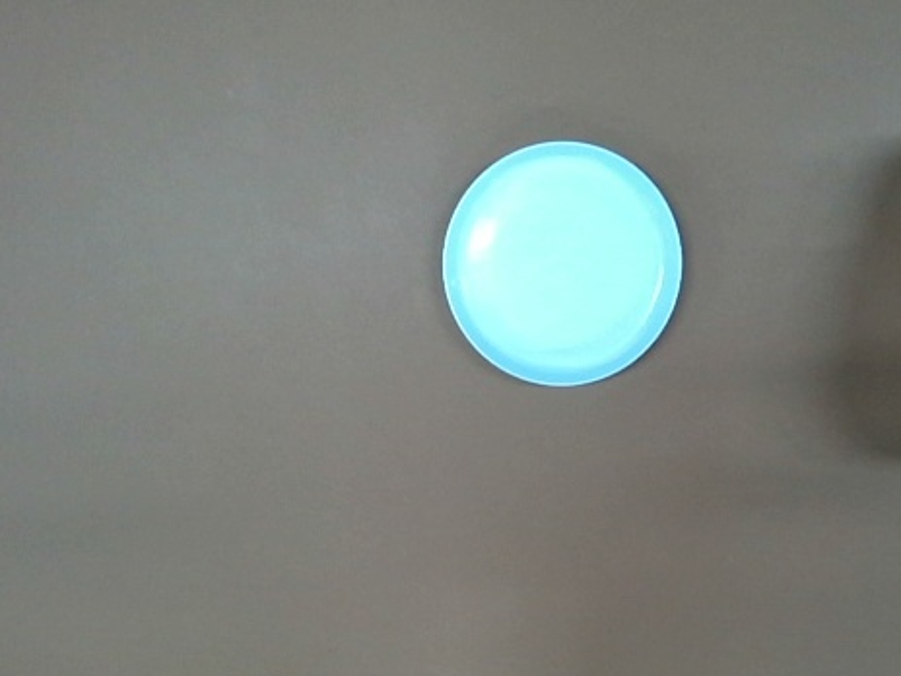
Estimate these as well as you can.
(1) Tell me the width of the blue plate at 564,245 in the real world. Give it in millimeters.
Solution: 185 mm or so.
